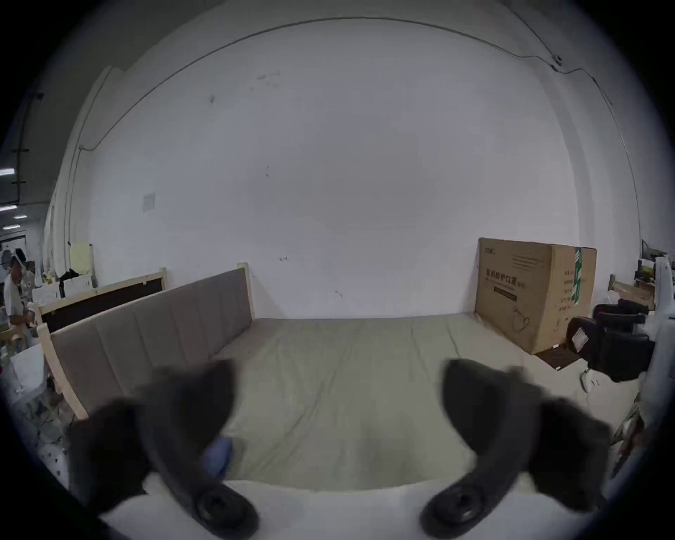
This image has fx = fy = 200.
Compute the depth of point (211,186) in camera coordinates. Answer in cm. 115.5
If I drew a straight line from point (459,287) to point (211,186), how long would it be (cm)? 182.7
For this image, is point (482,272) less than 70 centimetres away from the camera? No.
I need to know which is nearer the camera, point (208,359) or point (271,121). point (208,359)
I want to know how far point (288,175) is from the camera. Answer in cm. 111.1
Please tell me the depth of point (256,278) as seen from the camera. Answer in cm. 123.4
